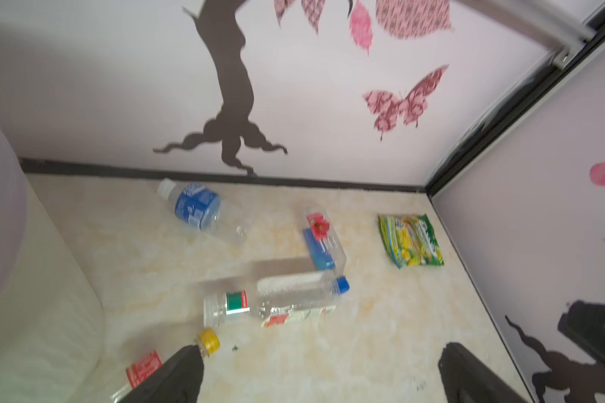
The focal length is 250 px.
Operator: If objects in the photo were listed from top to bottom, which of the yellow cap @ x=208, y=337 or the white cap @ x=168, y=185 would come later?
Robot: the yellow cap
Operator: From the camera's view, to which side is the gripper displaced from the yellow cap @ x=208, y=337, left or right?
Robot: right
